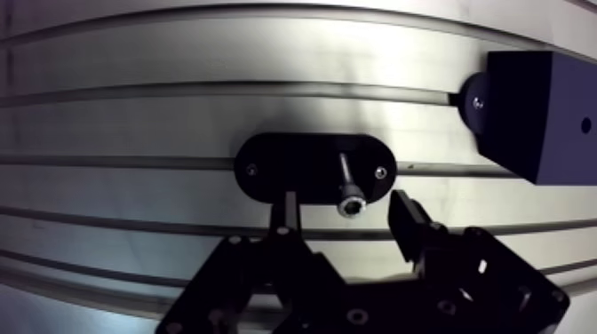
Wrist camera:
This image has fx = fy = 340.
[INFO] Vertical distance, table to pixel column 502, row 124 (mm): 28
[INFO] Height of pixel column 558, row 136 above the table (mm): 70
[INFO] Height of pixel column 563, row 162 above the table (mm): 70
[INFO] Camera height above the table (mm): 214
